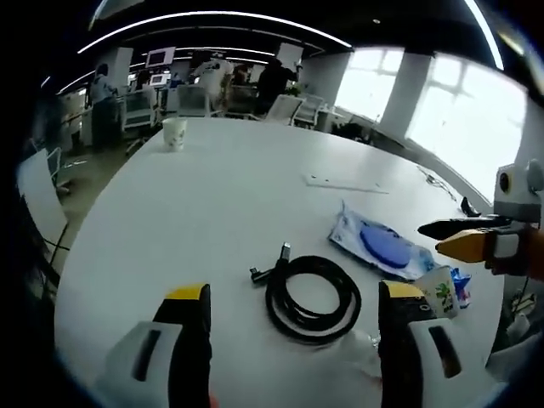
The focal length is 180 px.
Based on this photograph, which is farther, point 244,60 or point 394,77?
point 244,60

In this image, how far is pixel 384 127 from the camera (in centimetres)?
260.9

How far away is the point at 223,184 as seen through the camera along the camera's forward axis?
12.40 inches

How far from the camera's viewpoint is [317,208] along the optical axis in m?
0.327

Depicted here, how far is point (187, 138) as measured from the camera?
0.467 metres

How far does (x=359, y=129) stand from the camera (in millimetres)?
2345

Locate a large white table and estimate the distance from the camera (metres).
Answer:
(212, 196), 0.281 metres

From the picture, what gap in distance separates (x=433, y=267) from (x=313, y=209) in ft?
0.862

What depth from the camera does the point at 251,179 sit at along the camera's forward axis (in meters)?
0.352

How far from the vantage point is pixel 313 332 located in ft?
0.493

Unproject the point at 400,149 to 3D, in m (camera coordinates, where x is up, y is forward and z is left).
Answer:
(0.810, 1.993, -1.510)

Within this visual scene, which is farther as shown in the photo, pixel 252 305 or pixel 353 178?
pixel 353 178

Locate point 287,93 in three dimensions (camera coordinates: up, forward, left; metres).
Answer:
(2.207, 2.939, 0.025)

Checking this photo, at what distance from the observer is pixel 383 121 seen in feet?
8.578

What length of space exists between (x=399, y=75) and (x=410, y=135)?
1204mm

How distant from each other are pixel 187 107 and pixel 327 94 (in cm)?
377.5

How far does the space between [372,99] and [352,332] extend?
12.529ft

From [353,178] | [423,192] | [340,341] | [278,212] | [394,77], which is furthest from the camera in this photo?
[394,77]
